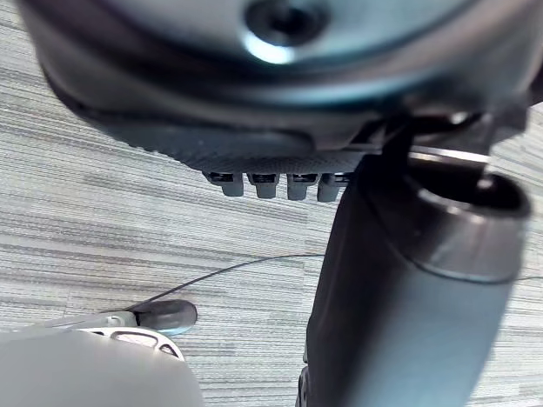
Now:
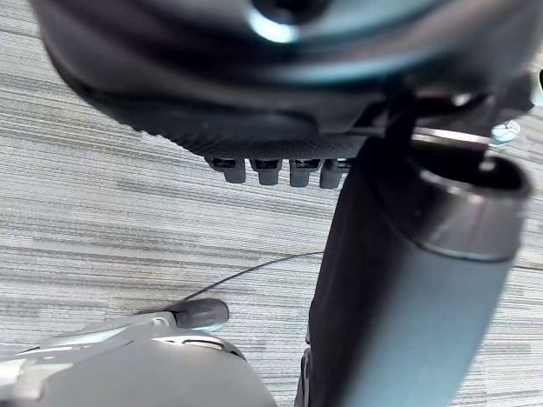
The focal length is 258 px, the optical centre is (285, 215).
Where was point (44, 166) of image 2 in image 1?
[7, 157]
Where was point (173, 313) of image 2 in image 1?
[135, 314]
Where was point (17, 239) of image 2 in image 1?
out of view
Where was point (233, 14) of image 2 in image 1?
moved
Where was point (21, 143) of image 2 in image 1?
out of view
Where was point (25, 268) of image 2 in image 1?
out of view
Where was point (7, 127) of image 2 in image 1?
out of view
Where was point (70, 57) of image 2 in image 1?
on the gripper
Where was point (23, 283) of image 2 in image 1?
out of view
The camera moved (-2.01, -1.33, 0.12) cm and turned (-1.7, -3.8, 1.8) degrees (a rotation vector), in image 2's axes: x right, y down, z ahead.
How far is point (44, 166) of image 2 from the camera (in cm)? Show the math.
Same point in image 1: (7, 157)
Lens distortion: small
Corrected for the turn = (7, 157) rotated by (1.7, 3.8, -1.8) degrees = (38, 161)
Shift in x = 38 - 44 = -6 px, too small to triangulate
Depth ≈ 52.7 cm
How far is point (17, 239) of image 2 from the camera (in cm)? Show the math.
Same point in image 1: out of view, so can't triangulate
Depth ≈ 49.5 cm
